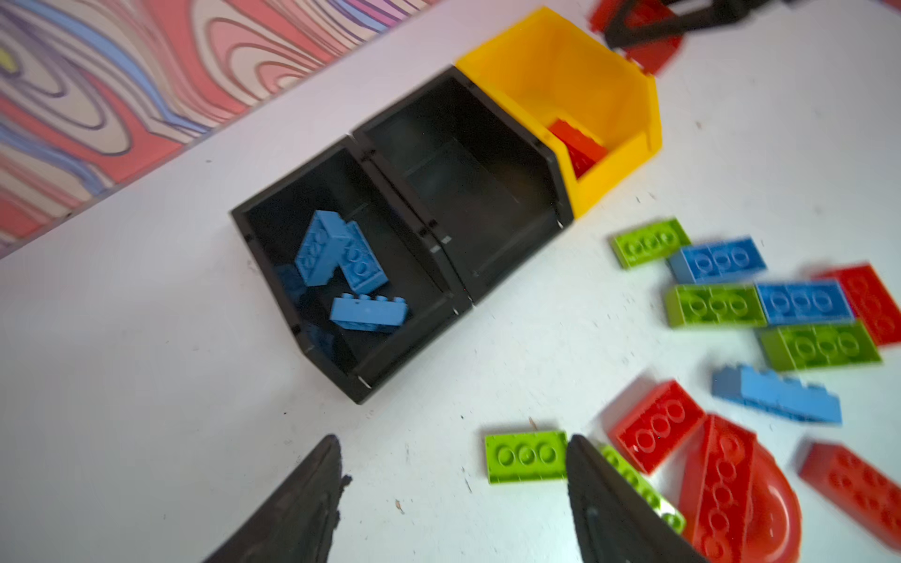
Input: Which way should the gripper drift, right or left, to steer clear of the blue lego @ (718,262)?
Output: Left
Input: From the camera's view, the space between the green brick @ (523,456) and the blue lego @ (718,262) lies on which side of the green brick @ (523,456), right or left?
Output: Right
